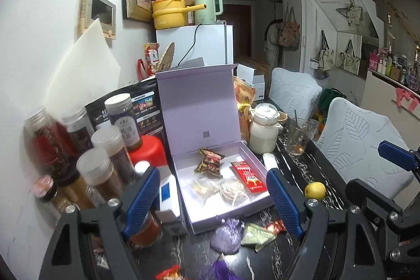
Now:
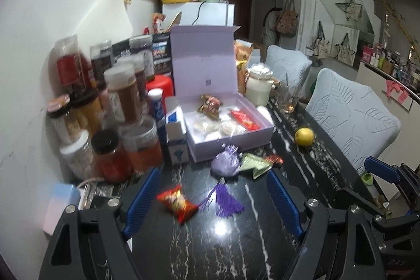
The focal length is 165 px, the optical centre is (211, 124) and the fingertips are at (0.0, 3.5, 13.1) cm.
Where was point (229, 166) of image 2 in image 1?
[229, 244]
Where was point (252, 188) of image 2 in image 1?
[254, 261]
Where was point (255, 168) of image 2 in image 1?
[257, 243]
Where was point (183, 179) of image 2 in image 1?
[182, 254]
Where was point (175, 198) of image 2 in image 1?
[173, 279]
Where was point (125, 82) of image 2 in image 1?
[101, 177]
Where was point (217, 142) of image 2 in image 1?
[216, 218]
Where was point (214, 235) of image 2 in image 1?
out of view
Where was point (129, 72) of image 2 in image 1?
[102, 165]
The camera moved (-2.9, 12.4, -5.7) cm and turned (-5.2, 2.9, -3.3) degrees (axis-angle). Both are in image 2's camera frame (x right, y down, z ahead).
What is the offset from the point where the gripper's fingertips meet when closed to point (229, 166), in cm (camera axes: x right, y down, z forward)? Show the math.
Match in image 1: (229, 244)
Lens distortion: too large to triangulate
Depth by eye ≈ 33.9 cm
Right of the camera ≈ 3.8 cm
Down from the camera ≈ 8.9 cm
Offset = (right, down, depth) − fingertips = (3.8, 8.9, 33.9) − (0.0, 3.5, 13.1) = (3.8, 5.4, 20.8) cm
Between the fingers? no
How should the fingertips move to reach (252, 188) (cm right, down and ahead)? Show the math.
Match in image 1: (254, 261)
Lens distortion: too large to triangulate
Depth by eye ≈ 32.6 cm
Right of the camera ≈ 8.8 cm
Down from the camera ≈ 13.7 cm
Offset = (right, down, depth) − fingertips = (8.8, 13.7, 32.6) − (0.0, 3.5, 13.1) = (8.8, 10.2, 19.5) cm
Between the fingers? no
